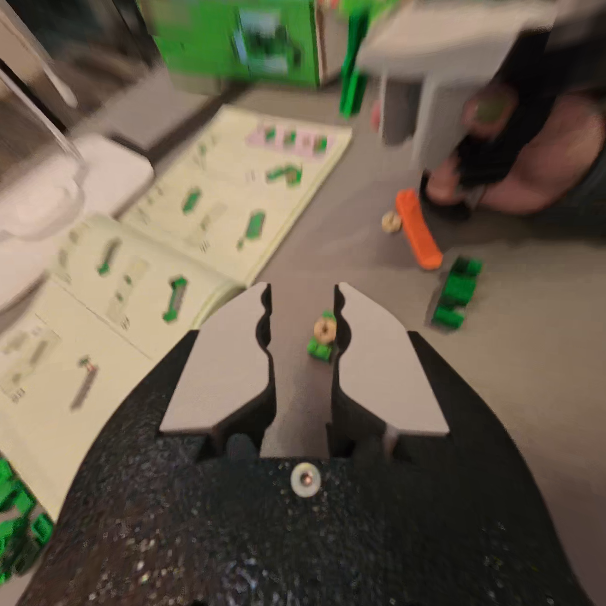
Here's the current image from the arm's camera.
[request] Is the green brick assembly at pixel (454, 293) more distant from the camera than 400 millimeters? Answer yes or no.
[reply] No
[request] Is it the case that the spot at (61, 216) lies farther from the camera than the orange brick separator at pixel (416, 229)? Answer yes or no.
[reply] Yes
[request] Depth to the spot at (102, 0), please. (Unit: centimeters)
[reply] 230.8 centimeters
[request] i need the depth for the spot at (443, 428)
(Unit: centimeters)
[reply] 6.3 centimeters
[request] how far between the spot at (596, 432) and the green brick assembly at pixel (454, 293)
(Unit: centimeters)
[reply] 10.1 centimeters
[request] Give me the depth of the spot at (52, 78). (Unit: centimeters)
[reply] 23.0 centimeters
